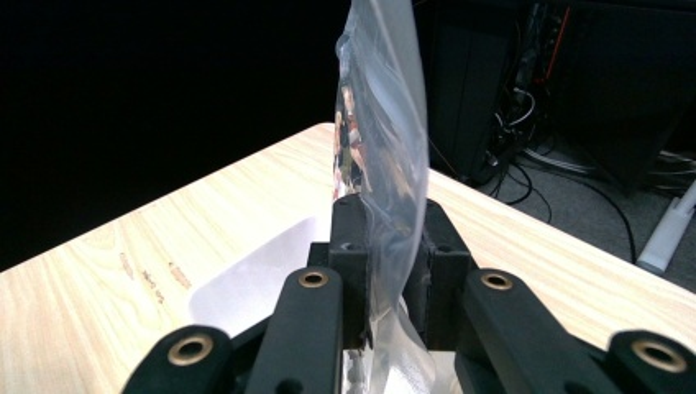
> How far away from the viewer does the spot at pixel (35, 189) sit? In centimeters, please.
~64.4 centimeters
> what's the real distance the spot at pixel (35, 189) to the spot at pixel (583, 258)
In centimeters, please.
~85.5 centimeters
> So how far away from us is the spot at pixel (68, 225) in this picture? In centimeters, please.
~69.2 centimeters
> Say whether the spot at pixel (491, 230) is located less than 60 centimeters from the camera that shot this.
Yes
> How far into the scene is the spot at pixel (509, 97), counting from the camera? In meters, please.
~1.436 meters
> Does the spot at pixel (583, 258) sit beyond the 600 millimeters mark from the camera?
No
